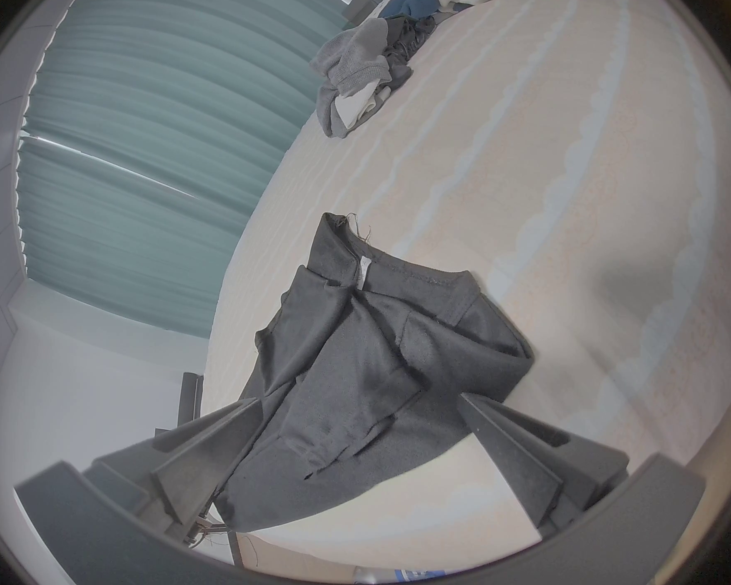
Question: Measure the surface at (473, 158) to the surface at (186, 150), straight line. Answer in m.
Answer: 1.753 m.

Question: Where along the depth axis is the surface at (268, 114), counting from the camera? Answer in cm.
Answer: 106.9 cm.

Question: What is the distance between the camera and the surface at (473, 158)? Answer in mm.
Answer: 132 mm.

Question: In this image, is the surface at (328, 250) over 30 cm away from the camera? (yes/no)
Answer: No.

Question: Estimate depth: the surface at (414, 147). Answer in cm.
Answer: 18.6 cm.

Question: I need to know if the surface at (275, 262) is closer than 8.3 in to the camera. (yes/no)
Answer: No.

